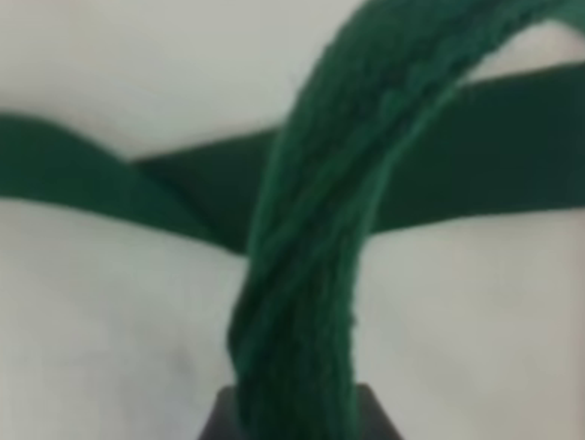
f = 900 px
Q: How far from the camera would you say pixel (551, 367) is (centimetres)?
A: About 30.0 cm.
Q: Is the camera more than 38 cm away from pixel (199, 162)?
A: No
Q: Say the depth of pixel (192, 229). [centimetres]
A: The depth is 30.2 cm.
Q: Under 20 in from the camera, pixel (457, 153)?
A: Yes
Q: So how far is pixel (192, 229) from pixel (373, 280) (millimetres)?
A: Just about 62 mm.
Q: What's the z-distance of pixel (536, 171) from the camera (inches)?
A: 11.3 in, roughly.
